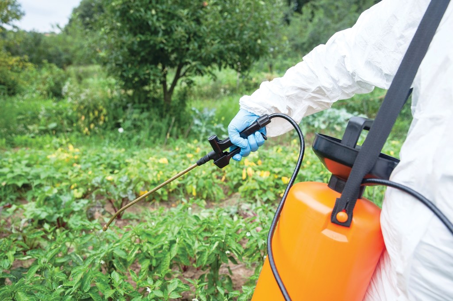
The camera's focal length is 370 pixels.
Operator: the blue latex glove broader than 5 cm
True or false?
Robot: True
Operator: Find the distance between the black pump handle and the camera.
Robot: Roughly 60.7 cm
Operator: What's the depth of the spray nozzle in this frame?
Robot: Roughly 77.4 cm
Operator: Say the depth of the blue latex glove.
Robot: Roughly 76.5 cm
